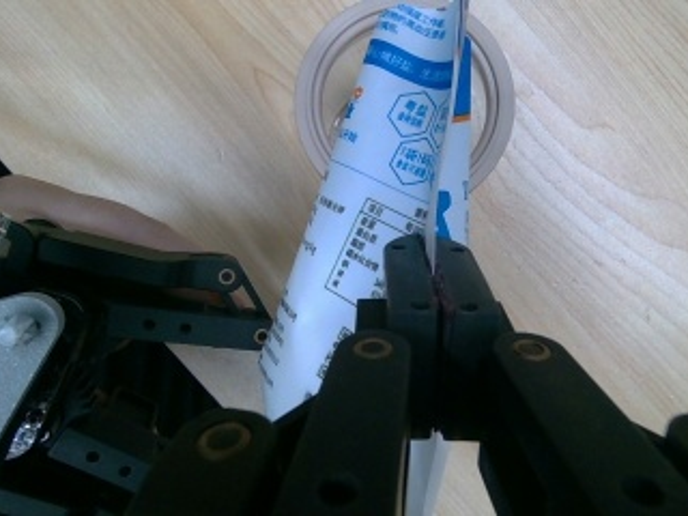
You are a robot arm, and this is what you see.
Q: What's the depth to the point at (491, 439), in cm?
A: 7.6 centimeters.
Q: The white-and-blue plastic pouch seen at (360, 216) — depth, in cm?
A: 13.5 centimeters.
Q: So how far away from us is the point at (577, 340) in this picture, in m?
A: 0.254 meters.
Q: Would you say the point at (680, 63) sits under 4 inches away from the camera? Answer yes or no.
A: No.
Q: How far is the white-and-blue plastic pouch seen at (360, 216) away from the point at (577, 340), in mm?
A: 184 millimeters.
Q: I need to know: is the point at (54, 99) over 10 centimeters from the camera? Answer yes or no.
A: Yes.
